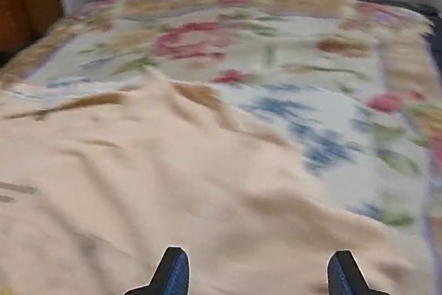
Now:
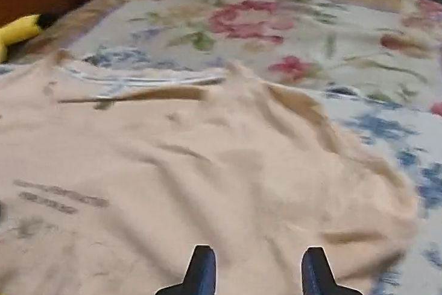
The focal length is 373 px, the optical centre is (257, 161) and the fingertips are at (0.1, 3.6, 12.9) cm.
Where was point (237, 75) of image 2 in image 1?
[152, 78]
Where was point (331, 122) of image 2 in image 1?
[237, 110]
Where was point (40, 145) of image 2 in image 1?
out of view
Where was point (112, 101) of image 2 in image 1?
[48, 112]
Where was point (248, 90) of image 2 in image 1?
[157, 88]
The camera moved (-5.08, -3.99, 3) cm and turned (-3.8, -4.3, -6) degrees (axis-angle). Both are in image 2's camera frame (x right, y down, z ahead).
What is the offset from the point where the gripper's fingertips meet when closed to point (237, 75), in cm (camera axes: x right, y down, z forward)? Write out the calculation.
Match in image 1: (152, 78)
Lens distortion: too large to triangulate
Estimated depth ≈ 33.1 cm
Right of the camera ≈ -1.8 cm
Down from the camera ≈ -7.8 cm
Offset = (right, down, depth) - fingertips = (-1.8, -7.8, 33.1) - (0.1, 3.6, 12.9) = (-1.9, -11.4, 20.2) cm
Would closing now pinch that exact spot? no
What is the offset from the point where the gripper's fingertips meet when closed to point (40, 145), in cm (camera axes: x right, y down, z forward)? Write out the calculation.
Match in image 1: out of view, so can't triangulate
Estimated depth ≈ 29.5 cm
Right of the camera ≈ -19.5 cm
Down from the camera ≈ -1.4 cm
Offset = (right, down, depth) - fingertips = (-19.5, -1.4, 29.5) - (0.1, 3.6, 12.9) = (-19.6, -5.0, 16.6) cm
Would closing now pinch that exact spot? no
